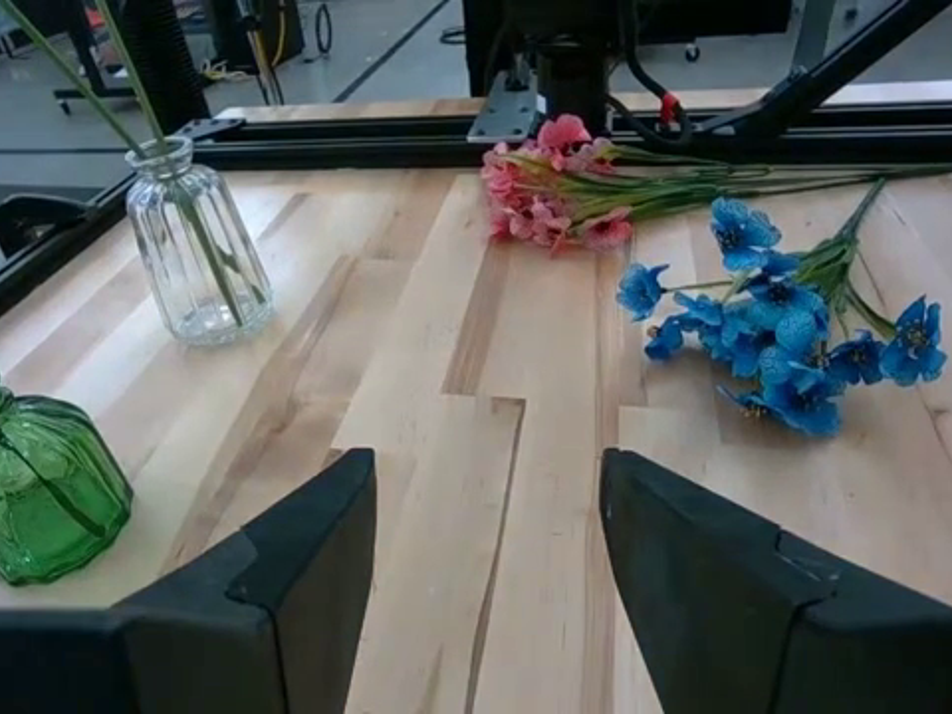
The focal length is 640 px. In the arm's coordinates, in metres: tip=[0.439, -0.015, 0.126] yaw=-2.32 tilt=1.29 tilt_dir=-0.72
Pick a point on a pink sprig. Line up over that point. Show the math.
Pink sprig: pixel (562, 179)
Spot straight below the gripper: below the picture
Offset right in the picture ~ 0.067 m
Offset up in the picture ~ 0.332 m
Picture right, in the arm's axes = (cos(yaw), sin(yaw)) = (cos(-2.32), sin(-2.32)) = (-0.681, -0.732)
Picture up, in the arm's axes = (-sin(yaw), cos(yaw)) = (0.732, -0.681)
Move = offset right * picture right + offset up * picture up = 0.067 * (-0.681, -0.732) + 0.332 * (0.732, -0.681) = (0.197, -0.275) m
New position = tip + move = (0.439, -0.015) + (0.197, -0.275) = (0.636, -0.290) m
Distance to move = sqrt(0.197**2 + (-0.275)**2) = 0.338 m
Lined up before moving (within 0.02 m)? 0.338 >= 0.02, so no
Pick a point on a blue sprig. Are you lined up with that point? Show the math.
Blue sprig: pixel (784, 340)
Spot straight below the gripper: below the picture
Offset right in the picture ~ 0.131 m
Offset up in the picture ~ 0.146 m
Picture right, in the arm's axes = (cos(yaw), sin(yaw)) = (cos(-2.32), sin(-2.32)) = (-0.681, -0.732)
Picture up, in the arm's axes = (-sin(yaw), cos(yaw)) = (0.732, -0.681)
Move = offset right * picture right + offset up * picture up = 0.131 * (-0.681, -0.732) + 0.146 * (0.732, -0.681) = (0.018, -0.195) m
New position = tip + move = (0.439, -0.015) + (0.018, -0.195) = (0.457, -0.210) m
Distance to move = sqrt(0.018**2 + (-0.195)**2) = 0.196 m
Lined up (within 0.02 m)? 0.196 >= 0.02, so no
